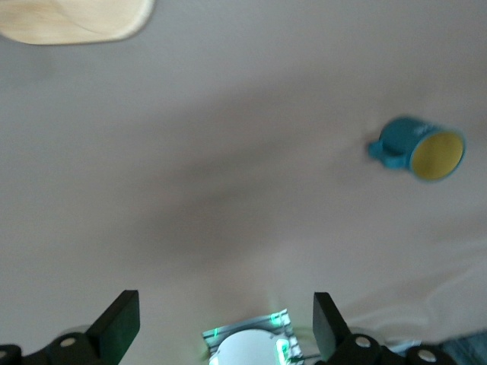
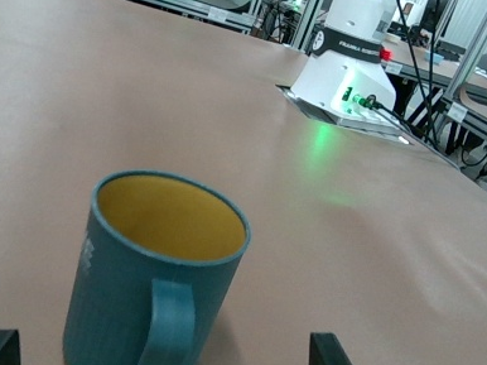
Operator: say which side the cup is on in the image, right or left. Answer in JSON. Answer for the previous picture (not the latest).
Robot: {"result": "right"}
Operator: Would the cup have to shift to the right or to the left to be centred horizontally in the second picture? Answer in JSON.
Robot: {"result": "right"}
